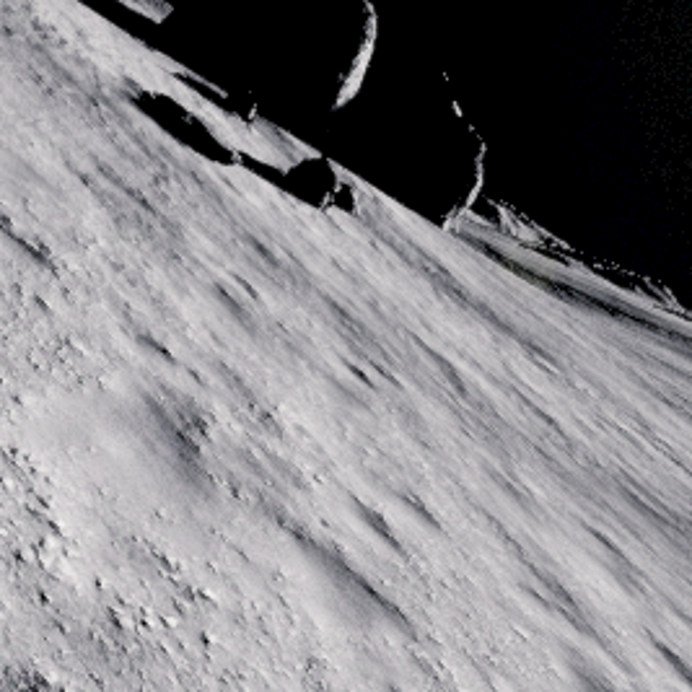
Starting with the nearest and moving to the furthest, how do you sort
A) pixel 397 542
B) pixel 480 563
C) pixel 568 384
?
pixel 397 542 → pixel 480 563 → pixel 568 384

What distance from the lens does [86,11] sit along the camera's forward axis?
2592 centimetres

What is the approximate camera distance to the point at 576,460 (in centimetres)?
1569

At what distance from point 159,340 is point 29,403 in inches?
91.1

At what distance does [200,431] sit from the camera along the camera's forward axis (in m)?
6.27

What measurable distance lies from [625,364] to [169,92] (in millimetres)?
26824

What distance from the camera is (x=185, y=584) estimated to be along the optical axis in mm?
4493

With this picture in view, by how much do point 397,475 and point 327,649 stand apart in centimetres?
356

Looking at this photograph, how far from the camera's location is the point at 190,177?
586 inches

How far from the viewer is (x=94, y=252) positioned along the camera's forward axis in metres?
8.14

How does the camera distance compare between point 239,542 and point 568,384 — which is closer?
point 239,542

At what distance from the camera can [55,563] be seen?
399 centimetres

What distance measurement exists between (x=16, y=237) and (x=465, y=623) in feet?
16.1

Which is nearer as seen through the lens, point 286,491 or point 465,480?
point 286,491

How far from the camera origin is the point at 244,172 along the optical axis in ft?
65.5

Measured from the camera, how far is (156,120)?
17564mm

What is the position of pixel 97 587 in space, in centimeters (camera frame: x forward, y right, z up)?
(403, -120, -116)

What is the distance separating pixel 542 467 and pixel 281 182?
41.6ft

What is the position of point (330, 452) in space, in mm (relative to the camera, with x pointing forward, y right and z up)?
(7654, -140, -982)

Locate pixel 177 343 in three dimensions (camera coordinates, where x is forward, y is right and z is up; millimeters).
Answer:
(7553, -1524, 22)

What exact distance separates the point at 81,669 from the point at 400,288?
17.6 meters

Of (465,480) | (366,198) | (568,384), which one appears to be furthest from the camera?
(366,198)

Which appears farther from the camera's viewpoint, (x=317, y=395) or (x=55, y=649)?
(x=317, y=395)
